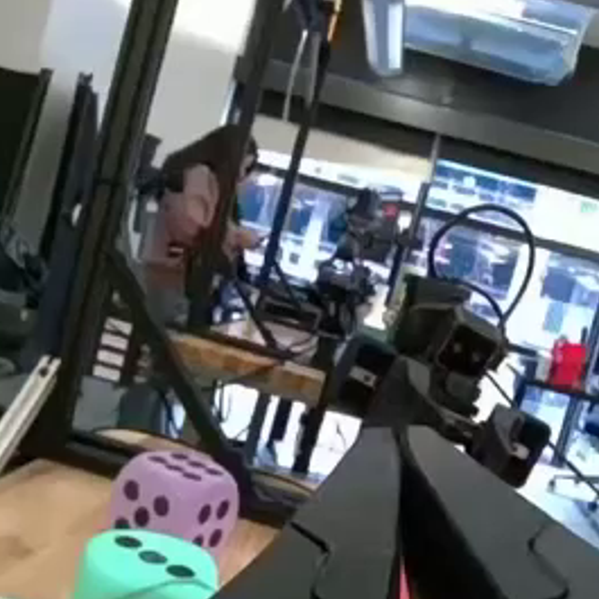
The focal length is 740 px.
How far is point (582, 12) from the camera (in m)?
3.781
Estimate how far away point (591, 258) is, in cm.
461.6
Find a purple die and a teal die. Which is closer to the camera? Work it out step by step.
Purple die: at (177, 498), depth ≈ 58.2 cm
Teal die: at (148, 577), depth ≈ 41.4 cm
Depths: 41.4 < 58.2
Answer: teal die
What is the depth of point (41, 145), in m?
3.619
